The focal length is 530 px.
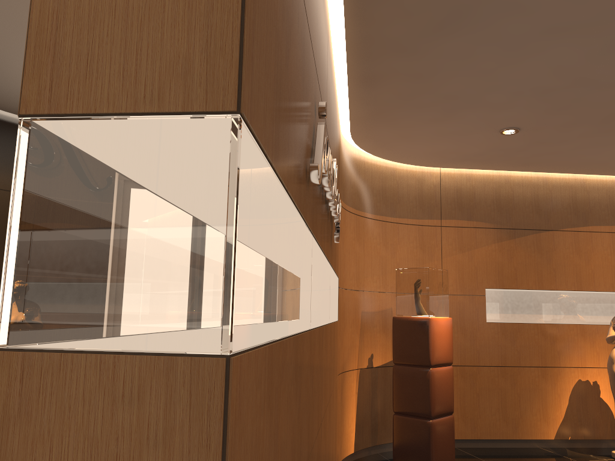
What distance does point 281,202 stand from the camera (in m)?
1.39

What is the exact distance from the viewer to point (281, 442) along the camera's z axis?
1395mm

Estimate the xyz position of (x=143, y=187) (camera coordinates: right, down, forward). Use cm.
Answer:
(-28, -7, 90)

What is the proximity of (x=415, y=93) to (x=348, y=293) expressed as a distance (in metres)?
2.20

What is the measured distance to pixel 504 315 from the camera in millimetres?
6437

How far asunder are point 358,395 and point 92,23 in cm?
522

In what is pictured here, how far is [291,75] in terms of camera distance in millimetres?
1541

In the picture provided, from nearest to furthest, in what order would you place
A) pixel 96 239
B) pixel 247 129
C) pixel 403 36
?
pixel 96 239 < pixel 247 129 < pixel 403 36

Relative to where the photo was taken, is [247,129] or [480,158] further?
[480,158]

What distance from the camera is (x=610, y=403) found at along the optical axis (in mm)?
6389

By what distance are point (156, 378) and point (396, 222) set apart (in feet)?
18.6

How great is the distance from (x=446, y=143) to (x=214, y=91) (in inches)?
197

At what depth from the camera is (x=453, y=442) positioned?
5.36 meters

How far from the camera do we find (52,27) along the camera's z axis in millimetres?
961

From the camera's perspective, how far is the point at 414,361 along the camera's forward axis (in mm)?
5326

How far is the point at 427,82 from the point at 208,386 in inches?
148

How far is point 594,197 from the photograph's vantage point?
22.2ft

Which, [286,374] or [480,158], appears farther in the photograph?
[480,158]

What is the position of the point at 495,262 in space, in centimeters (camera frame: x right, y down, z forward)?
(231, 39, 652)

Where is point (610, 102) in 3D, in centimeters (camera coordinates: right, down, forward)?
(254, -107, 446)

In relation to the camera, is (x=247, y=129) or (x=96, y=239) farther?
(x=247, y=129)

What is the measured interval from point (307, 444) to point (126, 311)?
4.67 feet

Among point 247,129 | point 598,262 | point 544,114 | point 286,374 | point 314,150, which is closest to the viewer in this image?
point 247,129
